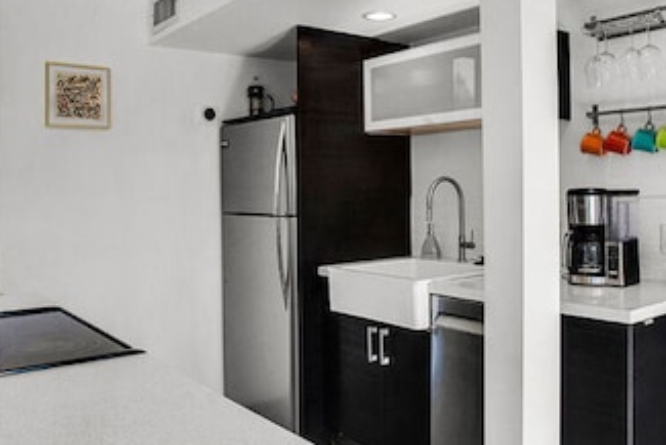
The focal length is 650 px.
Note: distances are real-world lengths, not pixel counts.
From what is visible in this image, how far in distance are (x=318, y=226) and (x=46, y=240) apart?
1.37 m

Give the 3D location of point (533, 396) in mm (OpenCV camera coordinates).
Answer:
(522, 449, 1691)

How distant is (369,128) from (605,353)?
1.73 metres

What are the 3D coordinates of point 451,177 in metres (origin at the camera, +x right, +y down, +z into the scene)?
(0.65, -0.25, 3.52)

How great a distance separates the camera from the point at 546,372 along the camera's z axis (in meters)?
1.74

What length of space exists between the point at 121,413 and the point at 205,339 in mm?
2660

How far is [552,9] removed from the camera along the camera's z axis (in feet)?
5.58

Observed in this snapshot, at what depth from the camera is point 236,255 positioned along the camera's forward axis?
368 cm

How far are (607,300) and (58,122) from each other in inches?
106

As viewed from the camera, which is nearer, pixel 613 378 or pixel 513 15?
pixel 513 15

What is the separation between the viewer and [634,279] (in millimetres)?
2558

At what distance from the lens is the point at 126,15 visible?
3513mm

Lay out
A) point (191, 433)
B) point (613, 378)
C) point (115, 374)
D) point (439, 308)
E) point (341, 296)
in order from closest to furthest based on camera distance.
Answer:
point (191, 433) → point (115, 374) → point (613, 378) → point (439, 308) → point (341, 296)

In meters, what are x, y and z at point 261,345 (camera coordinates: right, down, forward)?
(-0.38, 0.65, 3.50)

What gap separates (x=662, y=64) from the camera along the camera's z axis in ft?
8.28

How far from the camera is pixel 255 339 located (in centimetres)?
356

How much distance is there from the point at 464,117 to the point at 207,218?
1.67m

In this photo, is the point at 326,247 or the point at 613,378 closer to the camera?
the point at 613,378

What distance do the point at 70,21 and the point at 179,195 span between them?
1068mm

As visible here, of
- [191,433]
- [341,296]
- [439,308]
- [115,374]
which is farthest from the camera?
[341,296]

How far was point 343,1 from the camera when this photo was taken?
2.81 m

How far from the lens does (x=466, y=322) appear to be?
7.96 feet

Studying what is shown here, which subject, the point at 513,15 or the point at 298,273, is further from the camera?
the point at 298,273
